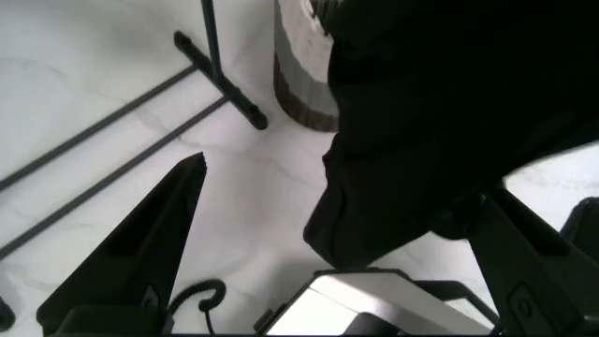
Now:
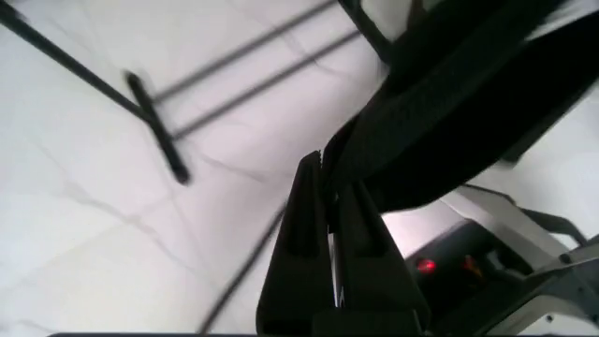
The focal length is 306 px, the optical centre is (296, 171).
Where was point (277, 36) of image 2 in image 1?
[130, 113]
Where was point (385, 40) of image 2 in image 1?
[253, 106]
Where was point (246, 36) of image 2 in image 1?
[89, 116]
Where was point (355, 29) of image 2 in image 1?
[220, 97]
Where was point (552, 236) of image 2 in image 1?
[448, 305]
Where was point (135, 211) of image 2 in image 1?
out of view
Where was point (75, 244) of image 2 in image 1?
out of view
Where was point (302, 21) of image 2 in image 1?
[159, 92]
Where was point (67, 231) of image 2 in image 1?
out of view
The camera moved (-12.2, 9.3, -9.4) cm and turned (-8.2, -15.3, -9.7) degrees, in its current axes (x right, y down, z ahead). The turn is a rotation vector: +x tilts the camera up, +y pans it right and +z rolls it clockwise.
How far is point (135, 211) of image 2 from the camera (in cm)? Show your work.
Match in image 1: out of view, so can't triangulate
Estimated depth ~ 86.3 cm
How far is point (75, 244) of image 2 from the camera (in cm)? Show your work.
Match in image 1: out of view, so can't triangulate
Estimated depth ~ 84.9 cm
